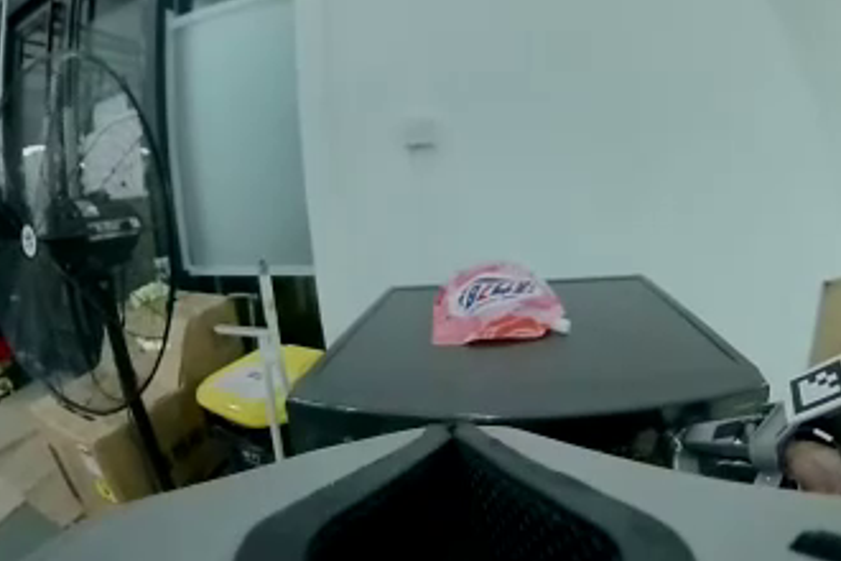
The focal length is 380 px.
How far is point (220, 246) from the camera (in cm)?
167.1
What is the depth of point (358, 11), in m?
1.069
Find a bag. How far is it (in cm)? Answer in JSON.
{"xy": [493, 309], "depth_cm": 61.3}
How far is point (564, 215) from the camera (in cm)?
108.6
